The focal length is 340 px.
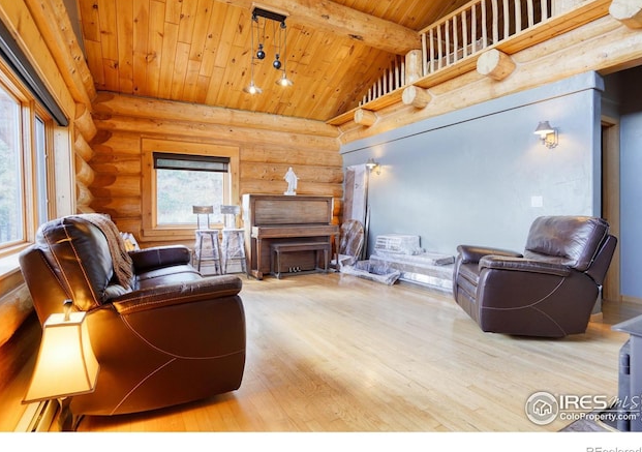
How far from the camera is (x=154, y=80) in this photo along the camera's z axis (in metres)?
4.96

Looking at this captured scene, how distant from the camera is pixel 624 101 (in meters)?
3.86

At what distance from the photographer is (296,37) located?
4882mm

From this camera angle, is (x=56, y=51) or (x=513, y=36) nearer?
(x=56, y=51)

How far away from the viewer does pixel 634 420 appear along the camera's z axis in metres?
1.47

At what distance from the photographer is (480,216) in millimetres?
4308

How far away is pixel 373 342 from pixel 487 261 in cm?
110

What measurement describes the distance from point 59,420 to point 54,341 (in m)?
0.57

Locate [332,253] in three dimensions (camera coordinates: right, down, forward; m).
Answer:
(0.22, 0.54, 6.58)

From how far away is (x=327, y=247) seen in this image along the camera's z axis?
5.64 metres

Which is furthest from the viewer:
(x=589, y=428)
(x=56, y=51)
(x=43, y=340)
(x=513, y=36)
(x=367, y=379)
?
(x=513, y=36)

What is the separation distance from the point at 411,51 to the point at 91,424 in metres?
5.33

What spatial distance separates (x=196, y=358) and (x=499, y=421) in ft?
5.03

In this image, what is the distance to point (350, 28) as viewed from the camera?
434 cm

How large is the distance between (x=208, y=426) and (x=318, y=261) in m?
4.17

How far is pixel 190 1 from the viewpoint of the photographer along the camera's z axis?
407 cm

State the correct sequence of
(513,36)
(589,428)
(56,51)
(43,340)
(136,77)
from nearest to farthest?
(43,340) < (589,428) < (56,51) < (513,36) < (136,77)

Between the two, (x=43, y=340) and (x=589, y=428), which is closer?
(x=43, y=340)

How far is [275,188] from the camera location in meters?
6.34

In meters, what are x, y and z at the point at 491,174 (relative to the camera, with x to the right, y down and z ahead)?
(2.08, -0.63, 4.16)

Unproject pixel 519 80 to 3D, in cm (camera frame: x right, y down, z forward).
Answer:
(223, -163, 381)

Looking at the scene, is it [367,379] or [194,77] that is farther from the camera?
[194,77]

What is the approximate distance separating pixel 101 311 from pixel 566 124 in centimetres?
417
